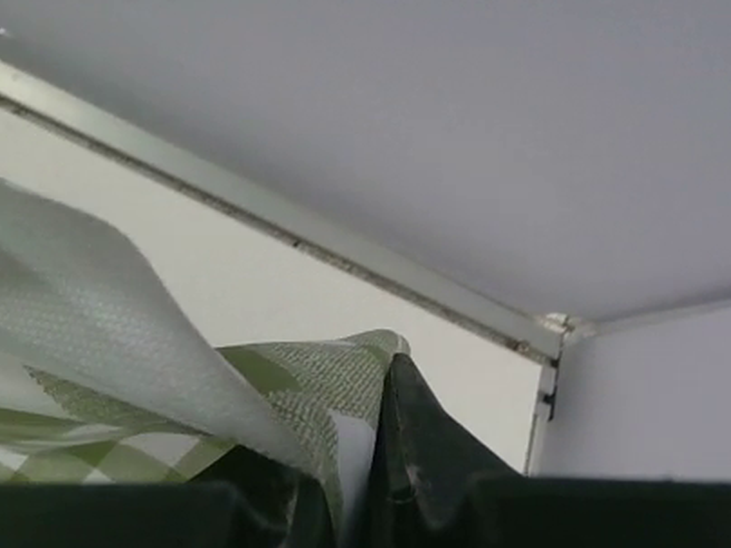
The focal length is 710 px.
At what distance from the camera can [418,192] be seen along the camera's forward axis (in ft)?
1.453

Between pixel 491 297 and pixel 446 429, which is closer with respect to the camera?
pixel 446 429

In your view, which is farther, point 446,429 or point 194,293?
point 194,293

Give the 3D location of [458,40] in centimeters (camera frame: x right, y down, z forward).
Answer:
(4.1, -10.4, 31.4)

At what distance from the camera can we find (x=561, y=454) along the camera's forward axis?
0.535 metres

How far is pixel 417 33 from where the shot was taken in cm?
31.6

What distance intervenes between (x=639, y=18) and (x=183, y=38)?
0.219 metres

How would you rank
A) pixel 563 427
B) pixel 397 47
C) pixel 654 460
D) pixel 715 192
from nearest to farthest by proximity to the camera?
pixel 397 47, pixel 715 192, pixel 654 460, pixel 563 427

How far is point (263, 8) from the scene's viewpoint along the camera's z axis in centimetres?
32.6

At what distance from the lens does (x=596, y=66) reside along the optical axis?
30.8 cm

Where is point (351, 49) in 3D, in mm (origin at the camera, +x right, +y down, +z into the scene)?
(-7, -106, 337)

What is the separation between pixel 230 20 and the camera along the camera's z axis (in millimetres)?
339

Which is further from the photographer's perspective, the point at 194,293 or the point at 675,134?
the point at 194,293

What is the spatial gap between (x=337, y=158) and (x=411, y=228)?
8.7cm

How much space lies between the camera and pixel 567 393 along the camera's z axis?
1.837 feet

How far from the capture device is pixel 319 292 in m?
0.455

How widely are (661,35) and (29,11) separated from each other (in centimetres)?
31.1

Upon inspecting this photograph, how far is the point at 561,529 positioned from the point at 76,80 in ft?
1.397

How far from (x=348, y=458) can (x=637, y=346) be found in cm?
48.7

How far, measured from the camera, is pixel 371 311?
0.472m

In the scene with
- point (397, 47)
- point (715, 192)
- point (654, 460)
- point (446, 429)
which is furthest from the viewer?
point (654, 460)

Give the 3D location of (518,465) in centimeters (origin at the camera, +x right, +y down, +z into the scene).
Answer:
(11.0, 14.0, 51.1)

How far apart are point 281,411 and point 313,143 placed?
0.333m
